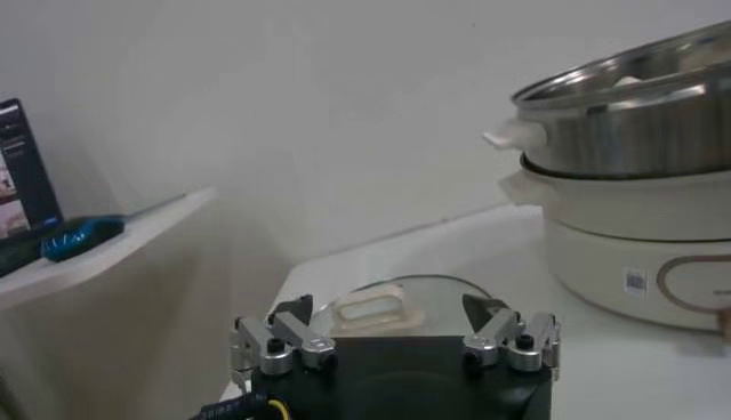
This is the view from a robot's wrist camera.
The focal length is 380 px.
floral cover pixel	Not visible.
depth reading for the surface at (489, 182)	70.6 cm.
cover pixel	(383, 299)
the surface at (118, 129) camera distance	71.8 cm.
